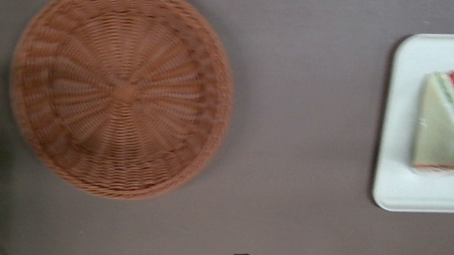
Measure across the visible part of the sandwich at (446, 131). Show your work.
True size ≈ 14.6 cm
Endpoints: (445, 169), (450, 71)
Size in the image = √((450 - 445)² + (169 - 71)²) = 98 px
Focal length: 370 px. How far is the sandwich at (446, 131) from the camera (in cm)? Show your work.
Distance from the camera = focal length · true size / size in the image = 370 · 14.6 / 98 = 55.1 cm
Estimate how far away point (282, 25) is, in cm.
50.9
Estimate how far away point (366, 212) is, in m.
0.58
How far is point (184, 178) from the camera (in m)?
0.51
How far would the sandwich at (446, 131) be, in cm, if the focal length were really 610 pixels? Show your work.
Distance from the camera = focal length · true size / size in the image = 610 · 14.6 / 98 = 90.9 cm
